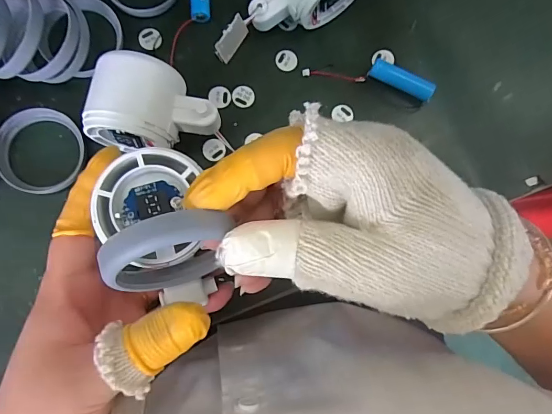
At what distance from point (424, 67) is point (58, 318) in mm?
308

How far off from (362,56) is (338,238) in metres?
0.217

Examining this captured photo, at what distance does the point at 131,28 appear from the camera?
0.308m

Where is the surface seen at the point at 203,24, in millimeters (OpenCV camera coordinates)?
(-56, -141, 317)

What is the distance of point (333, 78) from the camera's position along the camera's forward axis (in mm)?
324

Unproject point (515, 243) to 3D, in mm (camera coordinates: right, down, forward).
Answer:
(100, 15, 175)

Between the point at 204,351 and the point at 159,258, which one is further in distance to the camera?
the point at 204,351

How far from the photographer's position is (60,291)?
0.197 m

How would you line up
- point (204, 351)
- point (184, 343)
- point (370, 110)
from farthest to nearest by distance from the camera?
point (370, 110) → point (204, 351) → point (184, 343)

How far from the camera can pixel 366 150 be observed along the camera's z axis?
0.155 meters

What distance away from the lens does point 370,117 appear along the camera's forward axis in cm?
32.6

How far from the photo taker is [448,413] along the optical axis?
181mm

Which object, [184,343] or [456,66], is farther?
[456,66]

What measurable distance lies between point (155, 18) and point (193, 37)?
0.106 feet

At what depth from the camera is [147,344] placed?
17.9cm

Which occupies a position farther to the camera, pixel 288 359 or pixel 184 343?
pixel 288 359

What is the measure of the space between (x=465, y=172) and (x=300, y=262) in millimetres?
226

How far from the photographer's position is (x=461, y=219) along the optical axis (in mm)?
164

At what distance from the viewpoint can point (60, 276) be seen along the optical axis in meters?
0.199

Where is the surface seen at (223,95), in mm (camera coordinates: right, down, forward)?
(-40, -85, 314)

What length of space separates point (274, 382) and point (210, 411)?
39mm

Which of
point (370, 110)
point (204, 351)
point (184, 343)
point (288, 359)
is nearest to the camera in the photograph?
point (184, 343)

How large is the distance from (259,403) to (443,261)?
0.125 metres
